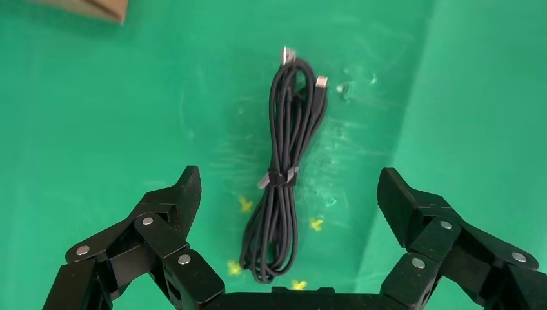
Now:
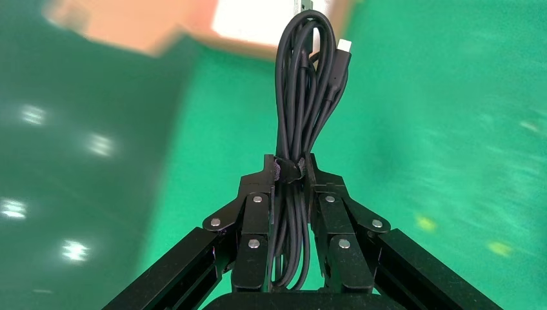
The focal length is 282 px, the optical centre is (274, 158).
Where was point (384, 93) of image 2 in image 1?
[182, 53]
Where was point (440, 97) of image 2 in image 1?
[244, 61]
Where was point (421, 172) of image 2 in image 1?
[228, 152]
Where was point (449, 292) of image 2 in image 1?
on the gripper
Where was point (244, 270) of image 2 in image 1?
on the gripper
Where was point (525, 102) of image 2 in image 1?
[327, 70]
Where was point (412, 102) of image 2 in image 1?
[215, 66]
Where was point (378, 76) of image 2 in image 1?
[174, 31]
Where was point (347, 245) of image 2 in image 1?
on the gripper
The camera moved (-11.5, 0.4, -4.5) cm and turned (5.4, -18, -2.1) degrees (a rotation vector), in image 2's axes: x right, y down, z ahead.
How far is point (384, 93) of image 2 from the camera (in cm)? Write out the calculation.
In image 1: (182, 53)
Lens distortion: small
Corrected for the turn = (182, 53) rotated by (-5.4, 18, 2.1) degrees = (278, 85)
Shift in x = 278 − 384 = -106 px
Pixels from centre = 278 − 274 = 4 px
Depth = (focal length × move right − pixels from centre × move ahead) / shift = (282 × (-11.5) − 4 × (-4.5)) / (-106) = (-3243 − (-18)) / (-106) = -3225 / (-106) = 30.4 cm
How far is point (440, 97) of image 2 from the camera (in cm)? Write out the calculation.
In image 1: (244, 61)
Lens distortion: small
Corrected for the turn = (244, 61) rotated by (-5.4, 18, 2.1) degrees = (336, 89)
Shift in x = 336 − 440 = -104 px
Pixels from centre = 336 − 274 = 62 px
Depth = (focal length × move right − pixels from centre × move ahead) / shift = (282 × (-11.5) − 62 × (-4.5)) / (-104) = (-3243 − (-279)) / (-104) = -2964 / (-104) = 28.5 cm
